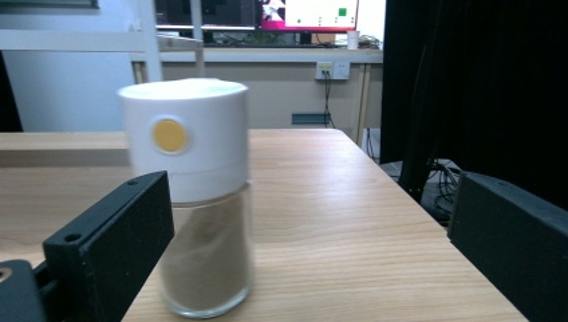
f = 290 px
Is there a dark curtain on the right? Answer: Yes, a dark curtain-like cloth hangs on the right side.
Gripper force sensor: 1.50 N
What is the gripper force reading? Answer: The gripper force reading is 1.50 N.
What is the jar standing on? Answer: The jar is standing on a light wooden table.
What depth would a depth sensor at the camera report for the jar @ column 196, row 201 (metres)? Answer: 0.134 m
Who is nearer to the camera, point column 26, row 176 or point column 406, row 136? Answer: Point column 26, row 176
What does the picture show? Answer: A white-topped clear jar with a yellow dot stands on a wooden table between black gripper jaws, with monitors on a desk in the background and dark cloth on the right.
